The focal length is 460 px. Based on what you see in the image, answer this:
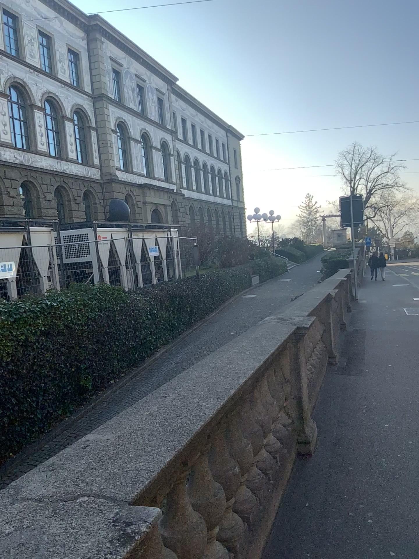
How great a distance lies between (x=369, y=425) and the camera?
4.22m

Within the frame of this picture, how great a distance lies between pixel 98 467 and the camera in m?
1.17

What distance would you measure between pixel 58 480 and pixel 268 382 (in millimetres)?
2117

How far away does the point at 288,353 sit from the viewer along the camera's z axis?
12.3 ft

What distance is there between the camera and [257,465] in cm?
274

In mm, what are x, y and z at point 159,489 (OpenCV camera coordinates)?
(-129, 564, 1213)

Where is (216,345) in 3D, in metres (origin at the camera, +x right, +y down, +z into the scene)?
(0.05, 0.46, 2.95)

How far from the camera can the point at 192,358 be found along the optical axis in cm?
255

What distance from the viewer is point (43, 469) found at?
3.83 ft

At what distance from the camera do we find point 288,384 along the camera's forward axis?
3.80 m

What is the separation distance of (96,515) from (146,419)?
0.54 metres

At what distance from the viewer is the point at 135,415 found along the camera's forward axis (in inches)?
60.6

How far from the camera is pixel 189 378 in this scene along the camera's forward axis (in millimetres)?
2037

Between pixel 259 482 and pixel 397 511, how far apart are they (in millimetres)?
913

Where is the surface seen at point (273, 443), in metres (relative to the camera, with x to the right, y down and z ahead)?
(0.42, 1.12, 3.06)
